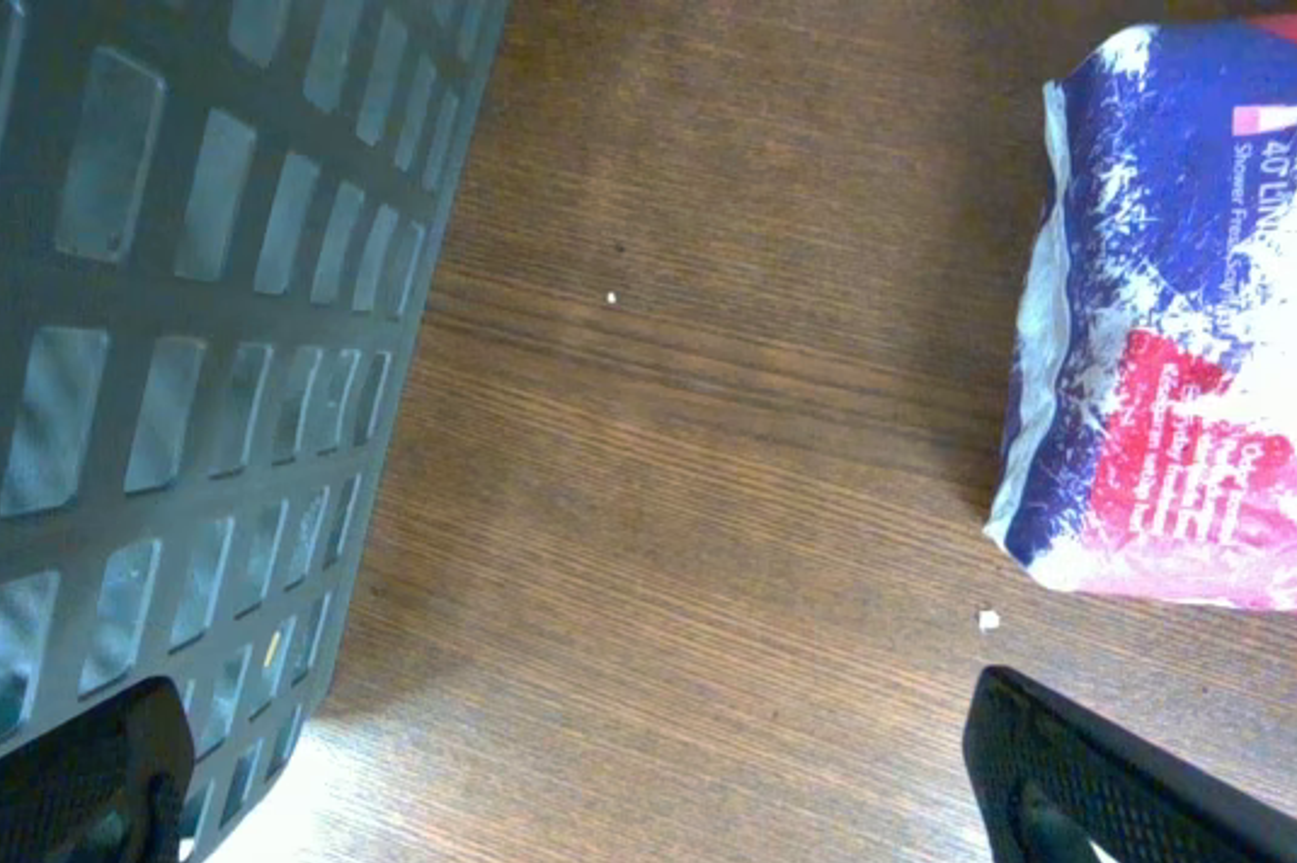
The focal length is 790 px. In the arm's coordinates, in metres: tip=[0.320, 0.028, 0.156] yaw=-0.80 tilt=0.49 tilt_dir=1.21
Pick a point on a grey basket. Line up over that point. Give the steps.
Grey basket: at (132, 183)
Where the gripper would land: (696, 534)
Offset right in the picture ~ -0.066 m
Offset up in the picture ~ 0.070 m
Picture right, in the arm's axes = (cos(yaw), sin(yaw)) = (cos(-0.80), sin(-0.80)) = (0.697, -0.717)
Picture up, in the arm's axes = (-sin(yaw), cos(yaw)) = (0.717, 0.697)
Move = offset right * picture right + offset up * picture up = -0.066 * (0.697, -0.717) + 0.070 * (0.717, 0.697) = (0.004, 0.096) m
Target = tip + move = (0.320, 0.028) + (0.004, 0.096) = (0.324, 0.124) m
Length of the move = sqrt(0.004**2 + 0.096**2) = 0.096 m
Lined up to begin with (within 0.02 m)? 0.096 >= 0.02, so no
